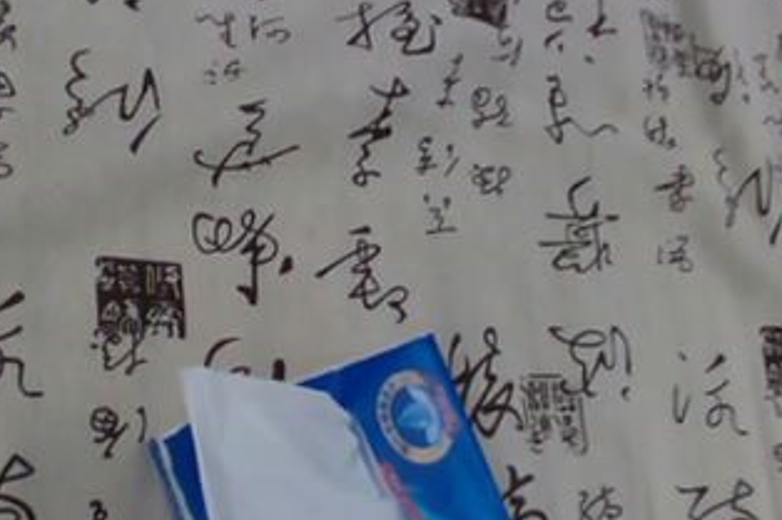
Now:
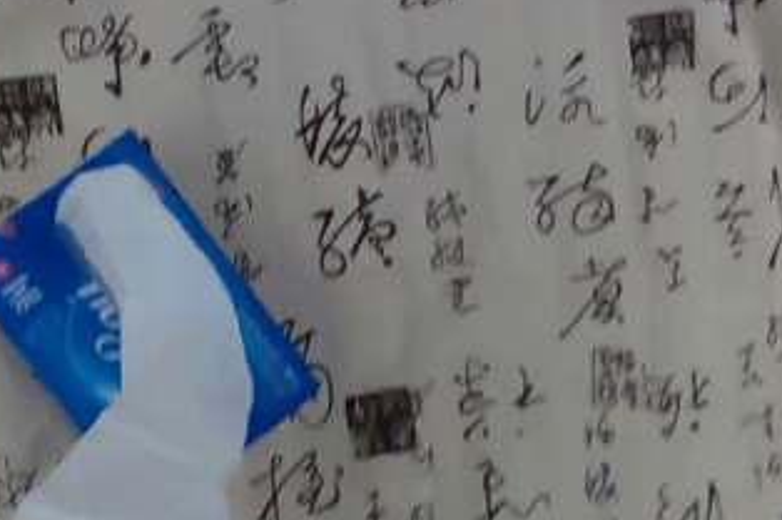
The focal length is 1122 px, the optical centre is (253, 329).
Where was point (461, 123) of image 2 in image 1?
[615, 407]
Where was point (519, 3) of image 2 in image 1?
[663, 289]
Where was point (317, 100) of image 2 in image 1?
[468, 352]
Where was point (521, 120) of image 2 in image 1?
[670, 416]
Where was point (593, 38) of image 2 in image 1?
[732, 341]
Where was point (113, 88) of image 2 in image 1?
[247, 293]
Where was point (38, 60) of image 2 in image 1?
[163, 244]
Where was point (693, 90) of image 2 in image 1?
out of view
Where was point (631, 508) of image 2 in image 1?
out of view
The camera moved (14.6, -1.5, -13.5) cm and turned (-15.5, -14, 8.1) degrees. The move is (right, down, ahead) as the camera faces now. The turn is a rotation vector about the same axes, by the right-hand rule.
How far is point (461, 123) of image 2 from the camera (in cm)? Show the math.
In image 1: (615, 407)
Lens distortion: small
Corrected for the turn = (615, 407) rotated by (15.5, 14, -8.1) degrees = (952, 8)
Shift in x = 952 - 461 = 491 px
Pixels from centre = 952 - 253 = 699 px
Depth = (focal length * move right - pixels from centre * move ahead) / shift = (1122 * 14.6 - 699 * (-13.5)) / 491 = (16381.2 - (-9436.5)) / 491 = 25817.7 / 491 = 52.6 cm
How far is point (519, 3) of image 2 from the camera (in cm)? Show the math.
In image 1: (663, 289)
Lens distortion: small
Corrected for the turn = (663, 289) rotated by (15.5, 14, -8.1) degrees = (1014, -147)
Shift in x = 1014 - 519 = 495 px
Pixels from centre = 1014 - 253 = 761 px
Depth = (focal length * move right - pixels from centre * move ahead) / shift = (1122 * 14.6 - 761 * (-13.5)) / 495 = (16381.2 - (-10273.5)) / 495 = 26654.7 / 495 = 53.8 cm
